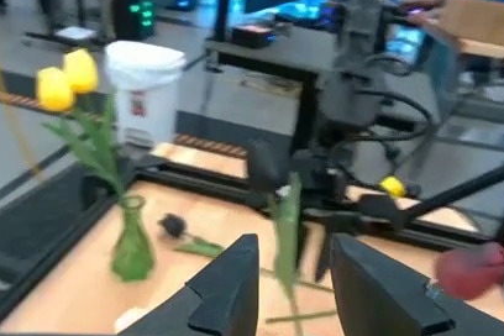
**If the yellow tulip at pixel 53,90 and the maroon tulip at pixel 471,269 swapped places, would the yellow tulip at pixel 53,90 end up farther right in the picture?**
yes

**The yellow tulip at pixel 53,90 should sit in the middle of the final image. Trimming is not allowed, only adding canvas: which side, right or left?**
left

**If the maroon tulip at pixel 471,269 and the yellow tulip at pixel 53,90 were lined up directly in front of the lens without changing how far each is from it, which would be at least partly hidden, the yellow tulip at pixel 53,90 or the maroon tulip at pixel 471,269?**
the yellow tulip

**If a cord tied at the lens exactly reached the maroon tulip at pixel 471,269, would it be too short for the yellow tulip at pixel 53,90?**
yes

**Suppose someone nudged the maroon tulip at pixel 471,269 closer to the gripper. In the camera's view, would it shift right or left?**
left

